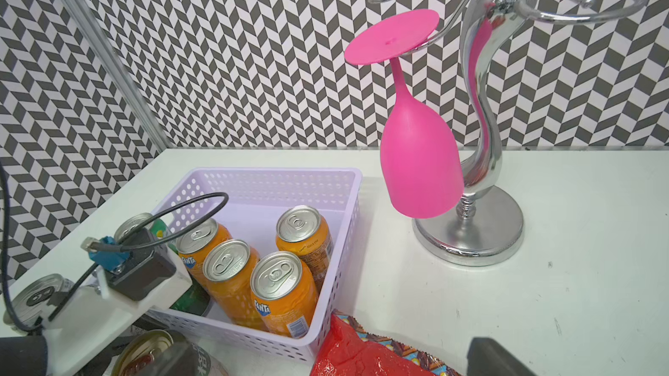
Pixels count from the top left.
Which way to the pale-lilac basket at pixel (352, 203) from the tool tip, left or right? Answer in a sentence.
For the pale-lilac basket at pixel (352, 203), it's right.

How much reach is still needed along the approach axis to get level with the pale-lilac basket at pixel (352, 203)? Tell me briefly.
Around 0.277 metres to go.

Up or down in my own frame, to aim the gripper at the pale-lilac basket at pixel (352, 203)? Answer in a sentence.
The gripper should go down.

